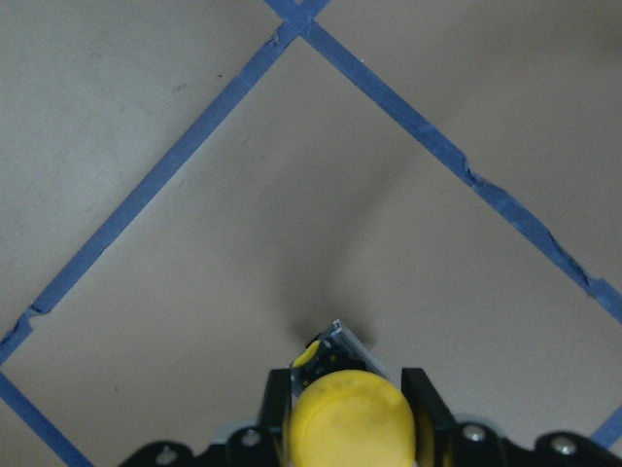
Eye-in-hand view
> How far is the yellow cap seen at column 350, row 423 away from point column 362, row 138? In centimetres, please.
It's about 13.1 centimetres.
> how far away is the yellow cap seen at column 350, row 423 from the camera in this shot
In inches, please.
The camera is 5.5 inches from the yellow cap seen at column 350, row 423.
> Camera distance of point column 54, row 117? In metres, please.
0.231 metres.
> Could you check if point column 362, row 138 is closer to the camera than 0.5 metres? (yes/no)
yes
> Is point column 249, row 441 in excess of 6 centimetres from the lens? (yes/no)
yes
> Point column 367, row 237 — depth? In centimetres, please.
The camera is 21.7 centimetres from point column 367, row 237.
